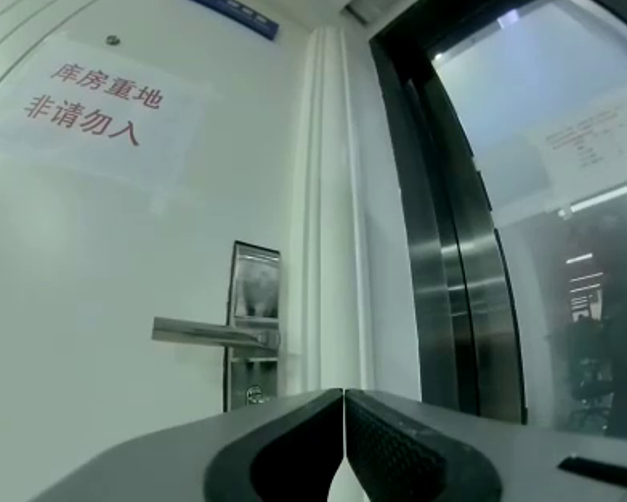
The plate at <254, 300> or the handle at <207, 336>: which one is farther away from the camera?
It's the plate.
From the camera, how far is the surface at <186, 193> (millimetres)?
Approximately 301mm.
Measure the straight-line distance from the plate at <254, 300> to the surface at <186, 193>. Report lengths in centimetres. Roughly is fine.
Around 17cm.
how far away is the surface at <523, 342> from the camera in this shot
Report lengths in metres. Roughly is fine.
The depth is 0.38m.
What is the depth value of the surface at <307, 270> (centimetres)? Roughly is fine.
The surface at <307, 270> sits about 34cm away.
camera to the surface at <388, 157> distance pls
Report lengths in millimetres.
Roughly 629mm from the viewpoint.
